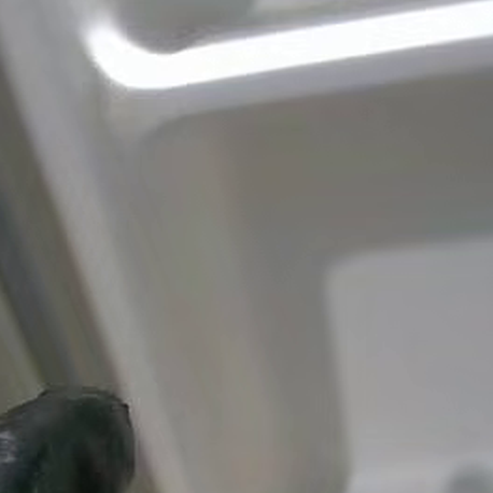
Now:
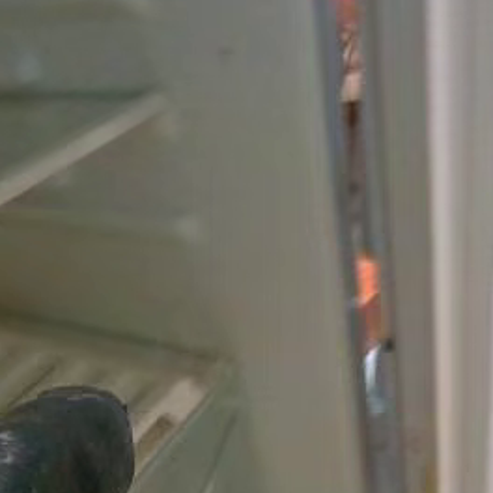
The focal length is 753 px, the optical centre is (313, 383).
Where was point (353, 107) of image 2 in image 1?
hidden
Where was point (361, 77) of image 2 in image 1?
hidden
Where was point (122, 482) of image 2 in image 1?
on the gripper
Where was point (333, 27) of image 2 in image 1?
hidden
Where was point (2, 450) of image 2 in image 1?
on the gripper
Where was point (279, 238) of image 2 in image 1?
out of view
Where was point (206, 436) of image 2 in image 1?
out of view
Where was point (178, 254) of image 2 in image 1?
out of view
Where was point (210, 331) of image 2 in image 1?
out of view
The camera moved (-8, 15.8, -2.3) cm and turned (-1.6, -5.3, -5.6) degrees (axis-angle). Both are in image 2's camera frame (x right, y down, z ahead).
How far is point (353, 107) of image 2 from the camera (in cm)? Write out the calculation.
In image 1: hidden, so can't triangulate
Depth by eye ≈ 37.8 cm
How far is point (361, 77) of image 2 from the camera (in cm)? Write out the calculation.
In image 1: hidden, so can't triangulate
Depth by eye ≈ 36.0 cm
